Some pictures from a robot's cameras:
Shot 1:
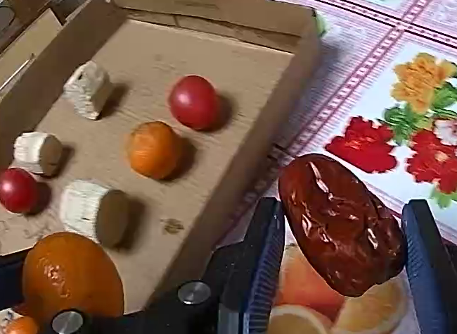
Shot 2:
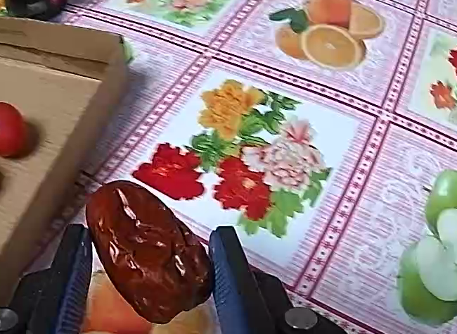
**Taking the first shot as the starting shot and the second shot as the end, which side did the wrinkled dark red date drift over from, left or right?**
right

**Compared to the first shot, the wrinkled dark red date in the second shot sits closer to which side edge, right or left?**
left

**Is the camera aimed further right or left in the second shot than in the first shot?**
right

